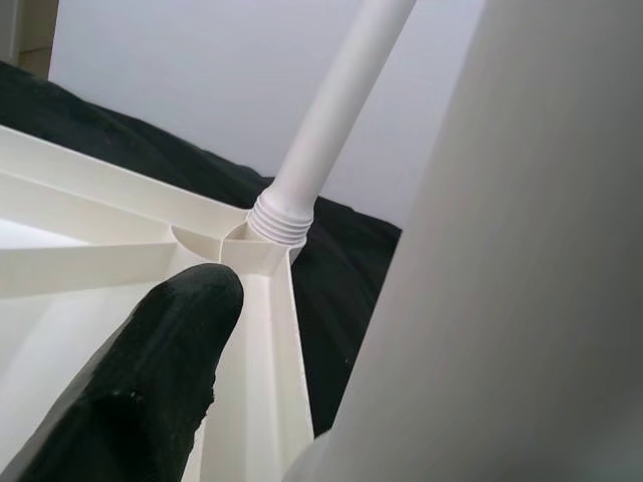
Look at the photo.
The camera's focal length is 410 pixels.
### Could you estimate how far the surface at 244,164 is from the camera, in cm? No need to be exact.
49 centimetres

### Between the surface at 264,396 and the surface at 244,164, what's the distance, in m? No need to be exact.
0.32 metres

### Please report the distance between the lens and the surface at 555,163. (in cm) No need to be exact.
6 centimetres

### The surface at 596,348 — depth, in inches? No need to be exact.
2 inches

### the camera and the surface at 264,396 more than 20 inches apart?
no

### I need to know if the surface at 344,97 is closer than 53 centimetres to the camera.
yes

